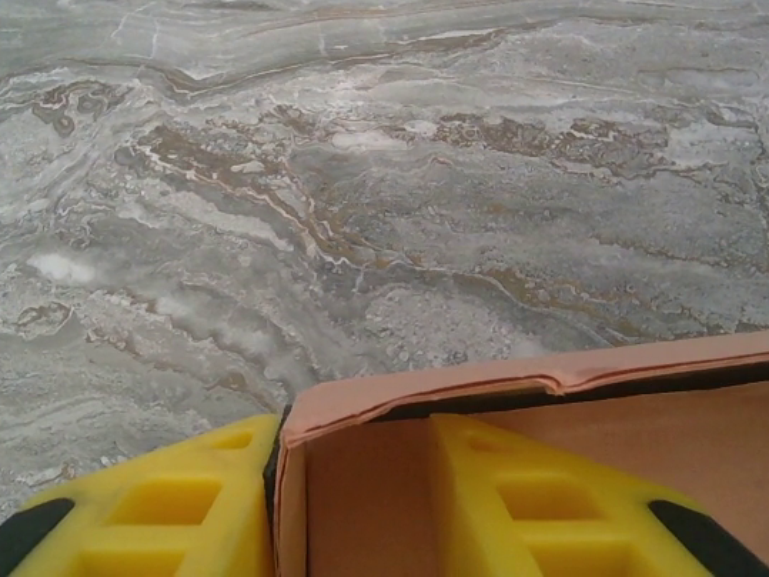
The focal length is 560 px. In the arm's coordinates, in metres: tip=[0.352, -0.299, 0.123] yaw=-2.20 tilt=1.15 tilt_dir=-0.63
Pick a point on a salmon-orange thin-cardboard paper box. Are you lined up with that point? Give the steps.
Salmon-orange thin-cardboard paper box: pixel (694, 416)
Going straight down, the gripper lands at: (358, 445)
Offset right in the picture ≈ 0.062 m
Offset up in the picture ≈ 0.008 m
Picture right, in the arm's axes = (cos(yaw), sin(yaw)) = (cos(-2.20), sin(-2.20)) = (-0.589, -0.808)
Picture up, in the arm's axes = (-sin(yaw), cos(yaw)) = (0.808, -0.589)
Move = offset right · picture right + offset up · picture up = 0.062 · (-0.589, -0.808) + 0.008 · (0.808, -0.589) = (-0.030, -0.055) m
Goal = tip + move = (0.352, -0.299) + (-0.030, -0.055) = (0.322, -0.354) m
Distance to move = √((-0.030)² + (-0.055)²) = 0.063 m
Lined up (within 0.02 m)? 0.063 ≥ 0.02, so no
